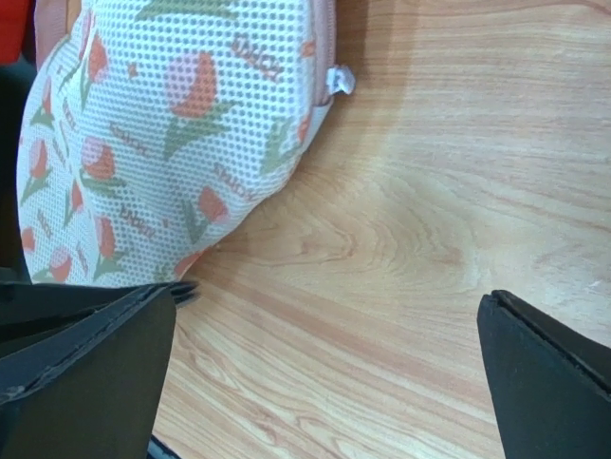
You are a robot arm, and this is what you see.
The bag at [168, 101] and the spot at [39, 0] are 27 cm apart.
The spot at [383, 233] and the spot at [508, 233] are 5 cm apart.
The spot at [472, 329] and the spot at [404, 216] are 5 cm apart.
